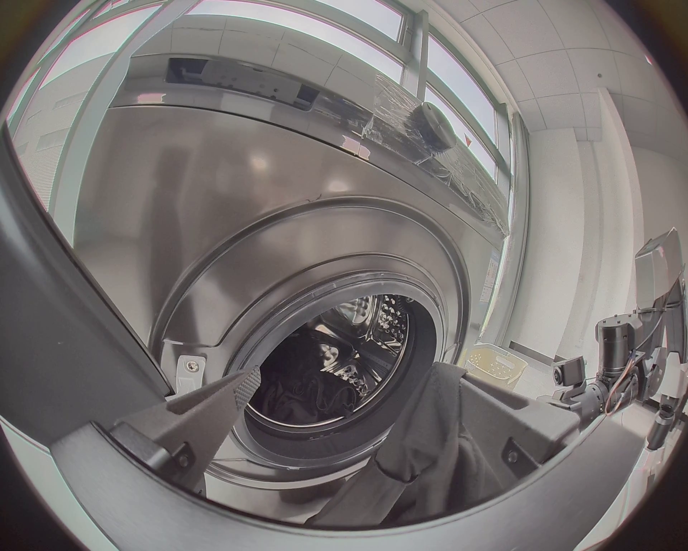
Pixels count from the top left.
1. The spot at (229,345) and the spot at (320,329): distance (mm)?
Straight line: 390 millimetres.
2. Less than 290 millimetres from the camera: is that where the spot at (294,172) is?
yes
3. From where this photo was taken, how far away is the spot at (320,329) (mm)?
The camera is 508 millimetres from the spot at (320,329).
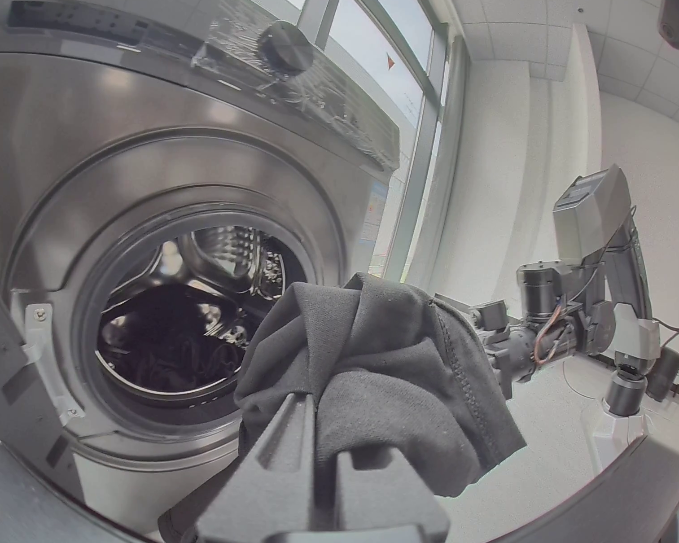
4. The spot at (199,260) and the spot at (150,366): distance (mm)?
Straight line: 245 millimetres.
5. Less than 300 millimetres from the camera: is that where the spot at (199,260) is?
no
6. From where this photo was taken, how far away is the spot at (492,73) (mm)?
The camera is 1762 millimetres from the spot at (492,73).
